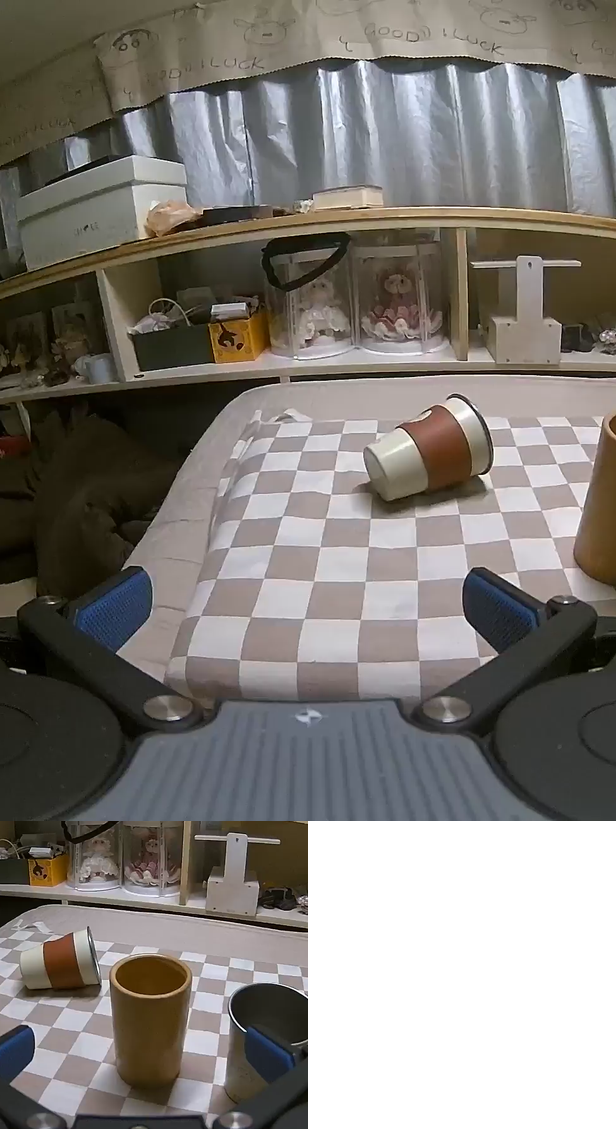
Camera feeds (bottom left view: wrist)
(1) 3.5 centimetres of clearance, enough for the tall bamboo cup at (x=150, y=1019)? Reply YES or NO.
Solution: NO.
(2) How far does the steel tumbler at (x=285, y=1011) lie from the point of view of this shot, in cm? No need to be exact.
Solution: 29 centimetres.
